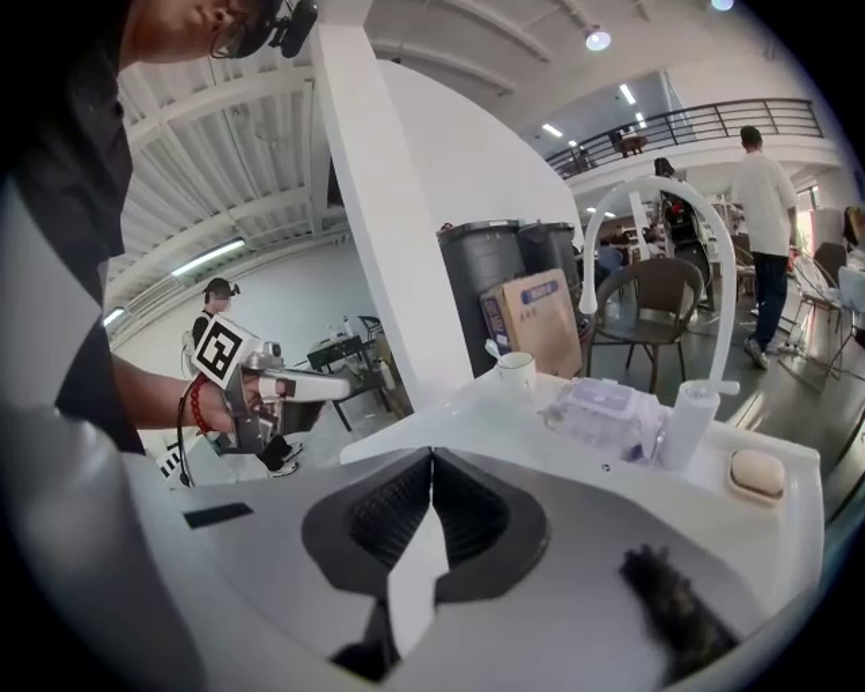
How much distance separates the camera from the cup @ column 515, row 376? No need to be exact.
Around 15 in.
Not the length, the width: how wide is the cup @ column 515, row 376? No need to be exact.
Around 3 in.
